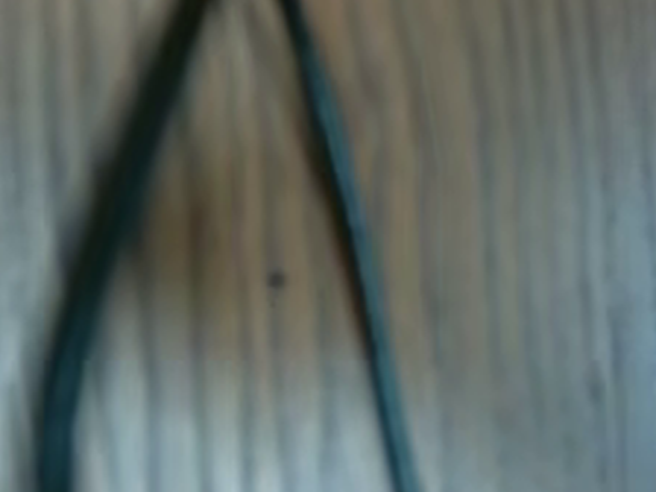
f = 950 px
Is the separation between the point at 24,188 and the camera under 0.09 m? Answer: no
Tell me how far into the scene the point at 177,168 sits, measured from the camera. Answer: Around 0.181 m.
camera to the point at 341,218 distance pls Answer: Looks like 0.185 m.
